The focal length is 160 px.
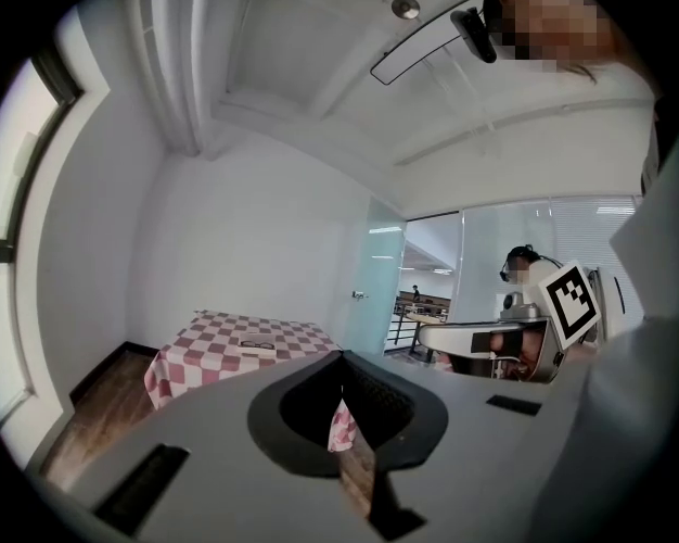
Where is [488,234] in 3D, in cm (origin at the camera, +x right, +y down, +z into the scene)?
(177.5, -45.0, 153.4)

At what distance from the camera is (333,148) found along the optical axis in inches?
76.95

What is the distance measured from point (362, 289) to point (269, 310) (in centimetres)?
117.2

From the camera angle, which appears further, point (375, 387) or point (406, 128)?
point (406, 128)

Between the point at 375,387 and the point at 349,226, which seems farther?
the point at 349,226

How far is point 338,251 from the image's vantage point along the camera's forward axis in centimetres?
198.2

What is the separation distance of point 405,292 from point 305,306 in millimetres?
2419

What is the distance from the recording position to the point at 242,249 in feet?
4.668

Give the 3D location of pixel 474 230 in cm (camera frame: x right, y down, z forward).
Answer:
(168.5, -51.2, 168.1)

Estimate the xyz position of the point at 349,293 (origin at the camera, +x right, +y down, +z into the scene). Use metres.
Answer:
(0.132, 0.288, 2.095)

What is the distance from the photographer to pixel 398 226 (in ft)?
8.193

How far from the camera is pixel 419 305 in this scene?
312.6 cm

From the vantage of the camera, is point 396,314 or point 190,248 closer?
point 190,248

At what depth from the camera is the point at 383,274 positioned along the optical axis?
2350 mm

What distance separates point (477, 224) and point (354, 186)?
167.1 cm

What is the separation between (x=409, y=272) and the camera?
349.1 centimetres

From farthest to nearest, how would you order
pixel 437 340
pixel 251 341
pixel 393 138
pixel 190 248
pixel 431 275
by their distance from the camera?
pixel 431 275
pixel 393 138
pixel 190 248
pixel 251 341
pixel 437 340

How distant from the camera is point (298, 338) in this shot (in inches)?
34.27

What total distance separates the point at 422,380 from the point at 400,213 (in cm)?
282.8

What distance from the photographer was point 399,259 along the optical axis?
2545 millimetres

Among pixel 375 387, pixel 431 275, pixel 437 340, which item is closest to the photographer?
pixel 375 387

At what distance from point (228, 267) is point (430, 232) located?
10.482 ft

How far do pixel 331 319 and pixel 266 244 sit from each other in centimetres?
114.9
